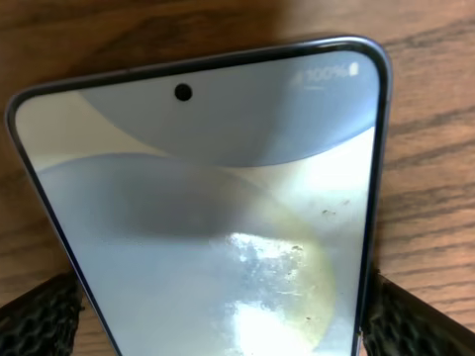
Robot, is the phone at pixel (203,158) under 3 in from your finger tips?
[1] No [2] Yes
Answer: 2
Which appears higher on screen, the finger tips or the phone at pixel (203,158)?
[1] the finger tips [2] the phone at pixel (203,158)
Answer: 2
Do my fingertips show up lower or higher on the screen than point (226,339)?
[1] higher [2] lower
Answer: 1
